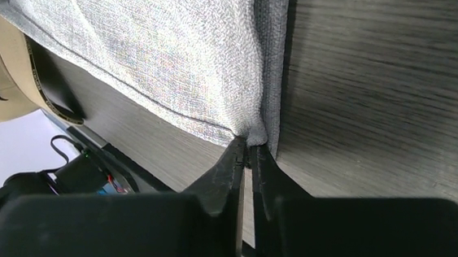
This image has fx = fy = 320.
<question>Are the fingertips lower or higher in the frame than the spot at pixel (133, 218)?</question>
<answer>Higher.</answer>
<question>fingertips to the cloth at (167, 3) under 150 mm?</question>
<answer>Yes.</answer>
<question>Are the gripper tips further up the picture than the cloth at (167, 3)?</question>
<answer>No.</answer>
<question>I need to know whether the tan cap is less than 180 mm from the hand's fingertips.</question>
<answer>No.</answer>
